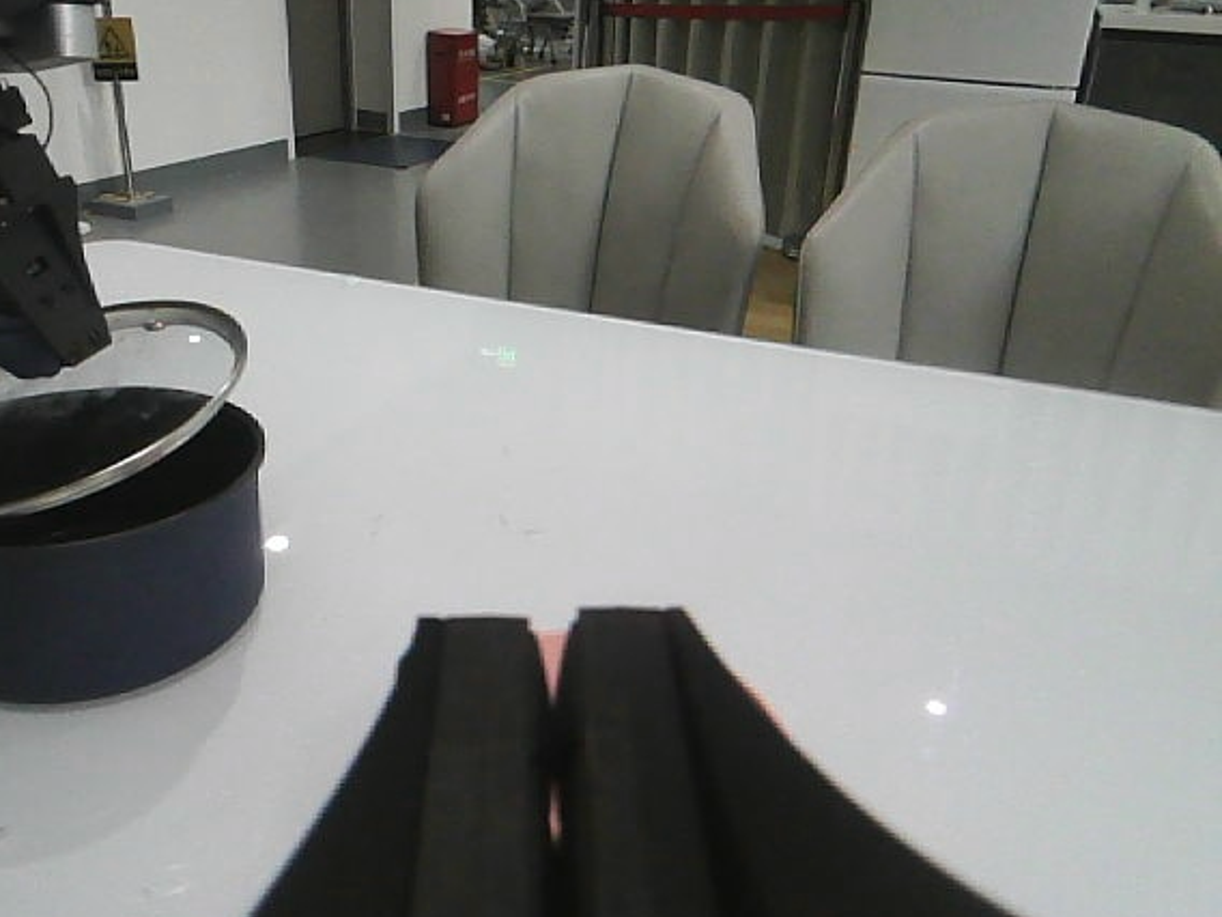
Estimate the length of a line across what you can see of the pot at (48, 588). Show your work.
Physical span: about 14.2 cm
Opposite edges: (44, 393), (67, 700)
Span in the image = sqrt((67 - 44)^2 + (700 - 393)^2) = 308 px
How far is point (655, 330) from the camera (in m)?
0.946
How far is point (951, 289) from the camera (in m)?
1.273
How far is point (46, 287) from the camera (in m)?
0.422
